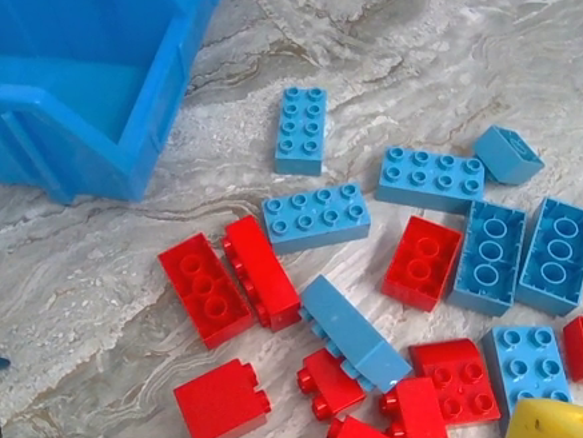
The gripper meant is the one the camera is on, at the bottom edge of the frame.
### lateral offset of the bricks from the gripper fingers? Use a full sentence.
In the left-right direction, the bricks are displaced from the claw by 5.0 centimetres to the right.

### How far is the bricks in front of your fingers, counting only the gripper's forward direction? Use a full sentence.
The approach-axis offset between the TCP and the bricks is 14.4 centimetres.

